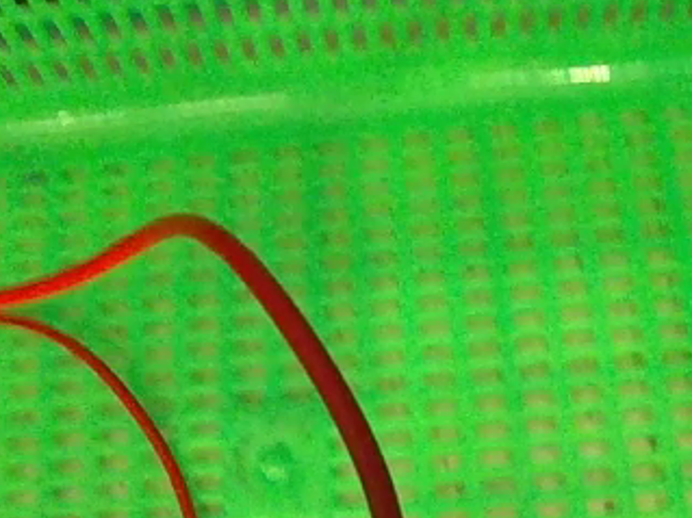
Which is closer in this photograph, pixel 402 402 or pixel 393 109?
pixel 402 402

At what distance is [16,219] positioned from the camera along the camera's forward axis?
0.234 metres

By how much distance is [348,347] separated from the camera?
0.698 feet

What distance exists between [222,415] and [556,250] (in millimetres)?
94

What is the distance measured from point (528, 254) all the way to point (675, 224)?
0.039 m

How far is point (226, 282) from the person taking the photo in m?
0.221

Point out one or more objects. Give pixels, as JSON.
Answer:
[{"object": "red cable", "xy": [324, 391]}]

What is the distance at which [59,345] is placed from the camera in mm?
222

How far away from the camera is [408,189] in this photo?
8.81 inches

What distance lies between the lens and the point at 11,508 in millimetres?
210

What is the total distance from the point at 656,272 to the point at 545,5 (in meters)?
0.072

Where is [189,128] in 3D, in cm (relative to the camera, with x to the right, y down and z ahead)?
(-4.2, -3.5, 23.3)

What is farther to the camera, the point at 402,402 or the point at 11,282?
the point at 11,282

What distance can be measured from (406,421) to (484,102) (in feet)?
0.286

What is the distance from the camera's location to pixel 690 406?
19.8 cm

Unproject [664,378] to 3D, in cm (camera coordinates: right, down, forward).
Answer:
(7.7, 2.9, 20.1)

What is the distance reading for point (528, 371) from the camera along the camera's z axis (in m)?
0.205
